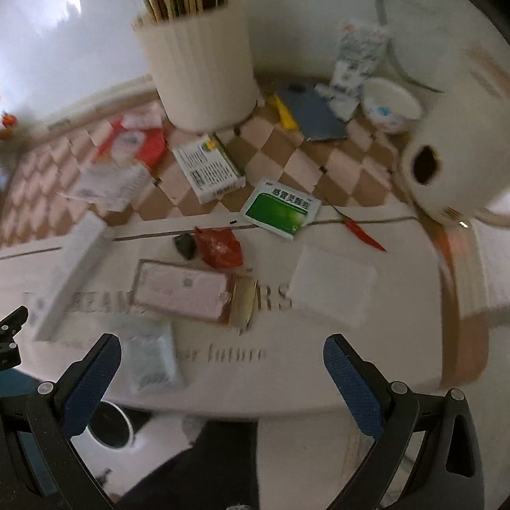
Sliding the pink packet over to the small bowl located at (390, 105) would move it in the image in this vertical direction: up.
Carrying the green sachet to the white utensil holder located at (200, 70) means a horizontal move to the left in the frame.
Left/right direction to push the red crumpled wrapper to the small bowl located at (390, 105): right.
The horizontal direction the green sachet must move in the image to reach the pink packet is left.
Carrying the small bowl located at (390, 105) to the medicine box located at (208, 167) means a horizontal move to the left in the frame.
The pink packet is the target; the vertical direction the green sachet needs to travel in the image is down.
